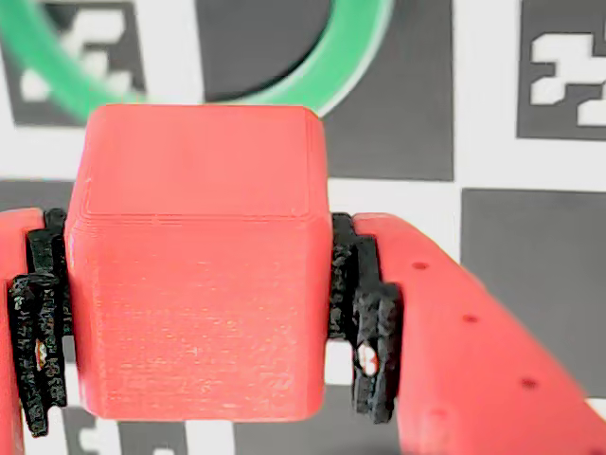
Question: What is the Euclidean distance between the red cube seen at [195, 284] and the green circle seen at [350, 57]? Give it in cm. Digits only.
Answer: 16.8

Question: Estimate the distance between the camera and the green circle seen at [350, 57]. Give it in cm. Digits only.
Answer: 24.5

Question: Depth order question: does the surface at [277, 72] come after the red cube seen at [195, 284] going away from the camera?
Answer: yes

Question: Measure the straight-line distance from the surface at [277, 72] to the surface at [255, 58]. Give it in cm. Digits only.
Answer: 1.1

